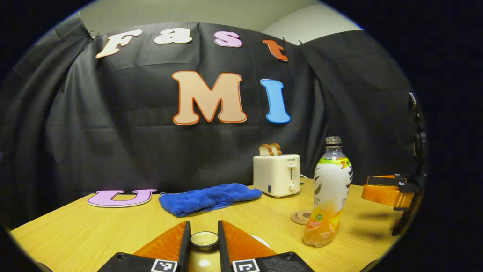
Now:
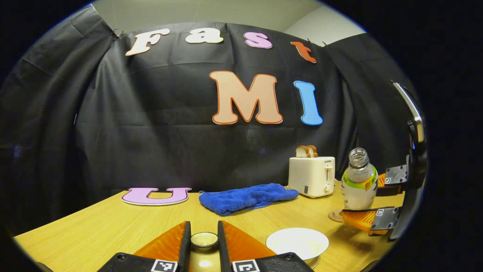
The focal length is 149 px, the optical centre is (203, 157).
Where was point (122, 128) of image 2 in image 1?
[87, 131]
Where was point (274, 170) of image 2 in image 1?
[239, 170]
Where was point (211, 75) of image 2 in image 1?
[173, 75]
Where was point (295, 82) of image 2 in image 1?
[262, 80]
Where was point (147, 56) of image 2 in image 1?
[115, 58]
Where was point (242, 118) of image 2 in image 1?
[203, 118]
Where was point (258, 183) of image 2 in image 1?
[220, 183]
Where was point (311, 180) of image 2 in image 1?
[275, 179]
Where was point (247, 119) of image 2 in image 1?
[209, 118]
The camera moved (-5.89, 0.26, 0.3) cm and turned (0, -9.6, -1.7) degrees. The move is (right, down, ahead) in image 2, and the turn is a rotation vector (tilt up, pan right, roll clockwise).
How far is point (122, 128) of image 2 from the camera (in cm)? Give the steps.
Same point in image 1: (87, 131)
Lens distortion: too large to triangulate
Depth ≈ 62.1 cm
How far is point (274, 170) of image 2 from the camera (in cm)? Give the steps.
Same point in image 1: (239, 170)
Lens distortion: too large to triangulate
Depth ≈ 66.3 cm
